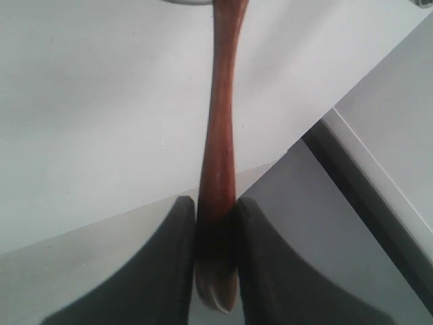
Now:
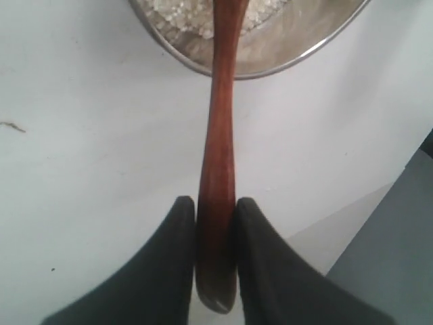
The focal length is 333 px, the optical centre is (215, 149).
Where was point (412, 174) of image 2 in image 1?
[290, 161]
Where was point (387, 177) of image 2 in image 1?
[270, 158]
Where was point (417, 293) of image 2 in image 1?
hidden
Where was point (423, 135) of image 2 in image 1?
[308, 127]
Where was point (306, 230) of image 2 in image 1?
[188, 191]
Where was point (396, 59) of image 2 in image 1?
[305, 48]
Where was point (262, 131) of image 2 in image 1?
[167, 78]
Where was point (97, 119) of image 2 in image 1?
out of view
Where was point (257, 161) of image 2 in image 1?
[155, 110]
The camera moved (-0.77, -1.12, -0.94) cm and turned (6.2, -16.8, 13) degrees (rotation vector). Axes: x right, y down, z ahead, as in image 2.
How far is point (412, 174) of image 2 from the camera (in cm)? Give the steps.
Match in image 1: (290, 161)
Lens distortion: small
Without the rotation = (290, 161) rotated by (-6.2, 16.8, -13) degrees = (409, 169)
Parallax in y = 169 - 174 = -5 px, too small to triangulate
Estimated depth ≈ 102.6 cm
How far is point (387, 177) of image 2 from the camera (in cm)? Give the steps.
Match in image 1: (270, 158)
Lens distortion: small
Without the rotation = (270, 158) rotated by (-6.2, 16.8, -13) degrees = (384, 171)
Parallax in y = 171 - 177 = -6 px, too small to triangulate
Estimated depth ≈ 60.4 cm
